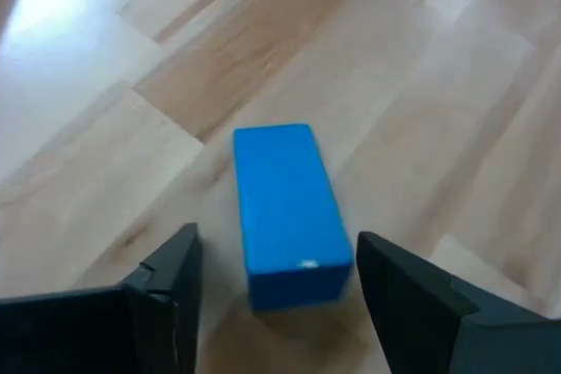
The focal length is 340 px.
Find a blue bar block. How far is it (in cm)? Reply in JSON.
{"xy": [297, 248], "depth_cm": 9.1}
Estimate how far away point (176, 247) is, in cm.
8.7
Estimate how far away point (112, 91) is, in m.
0.127
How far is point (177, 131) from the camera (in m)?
0.124
